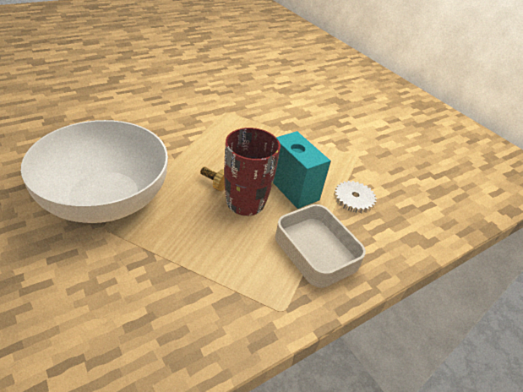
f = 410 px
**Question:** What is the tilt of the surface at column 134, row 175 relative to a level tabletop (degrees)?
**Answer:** 29

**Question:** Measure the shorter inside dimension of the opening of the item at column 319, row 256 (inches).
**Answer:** 3

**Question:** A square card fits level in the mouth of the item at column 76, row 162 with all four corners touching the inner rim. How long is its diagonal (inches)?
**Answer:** 6

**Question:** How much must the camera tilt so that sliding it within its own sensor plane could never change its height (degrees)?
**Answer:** 48

